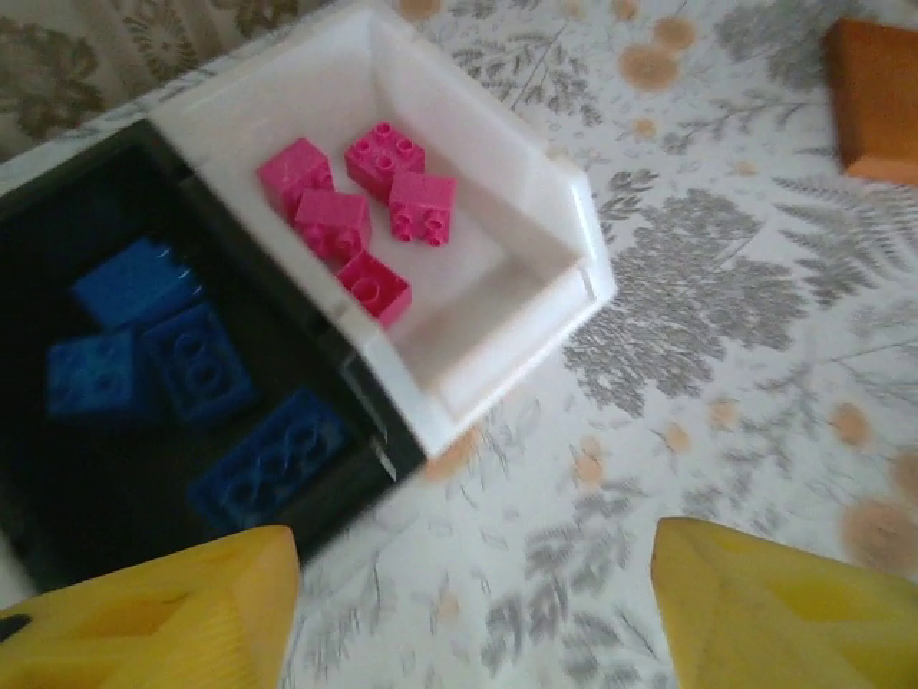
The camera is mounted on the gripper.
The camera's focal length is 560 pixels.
- If this picture were rotated 180 degrees, would the magenta brick near (380, 154) end up to the right or left of the blue brick near (205, 379)?
= left
- Does a tool sliding straight from the magenta brick near (380, 154) to the blue brick near (205, 379) move toward the image's left edge?
= yes
